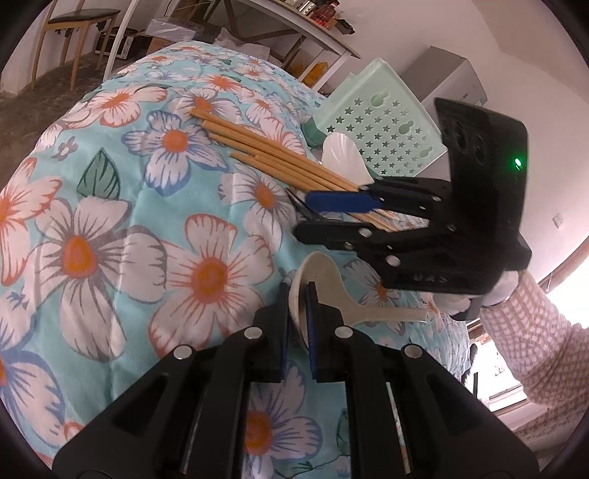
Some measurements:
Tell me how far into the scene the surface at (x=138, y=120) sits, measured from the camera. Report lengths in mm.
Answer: approx. 98 mm
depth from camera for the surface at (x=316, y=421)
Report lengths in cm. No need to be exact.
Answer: approx. 8 cm
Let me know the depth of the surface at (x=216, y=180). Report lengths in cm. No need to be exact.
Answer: approx. 12 cm
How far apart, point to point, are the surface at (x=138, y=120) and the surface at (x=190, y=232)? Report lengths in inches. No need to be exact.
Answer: approx. 3 in
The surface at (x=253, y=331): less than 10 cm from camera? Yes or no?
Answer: yes
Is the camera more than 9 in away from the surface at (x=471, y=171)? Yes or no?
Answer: no
